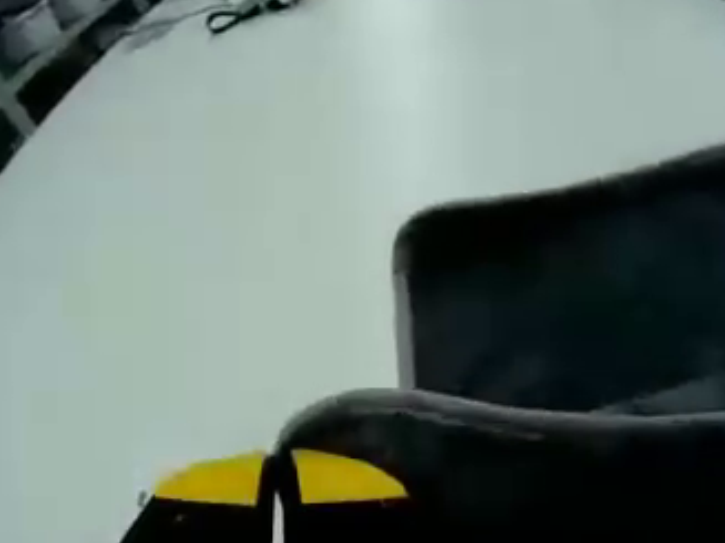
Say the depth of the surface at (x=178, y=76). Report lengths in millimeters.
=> Estimated at 632 mm.
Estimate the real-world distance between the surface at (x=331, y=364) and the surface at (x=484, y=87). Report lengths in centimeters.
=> Looks like 28.1 cm.
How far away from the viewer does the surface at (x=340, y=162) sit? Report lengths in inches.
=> Maybe 14.7 in.
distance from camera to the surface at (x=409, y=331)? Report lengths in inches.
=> 9.9 in or so.
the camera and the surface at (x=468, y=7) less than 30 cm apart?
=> nope
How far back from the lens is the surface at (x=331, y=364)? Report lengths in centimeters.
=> Its depth is about 26.0 cm.
